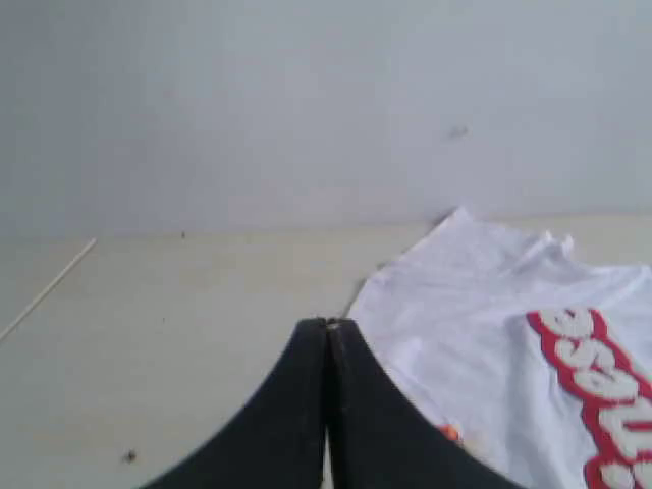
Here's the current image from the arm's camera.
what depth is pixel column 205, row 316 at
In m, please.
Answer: 0.527
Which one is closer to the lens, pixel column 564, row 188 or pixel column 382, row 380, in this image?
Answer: pixel column 382, row 380
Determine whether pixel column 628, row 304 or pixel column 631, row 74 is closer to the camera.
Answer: pixel column 628, row 304
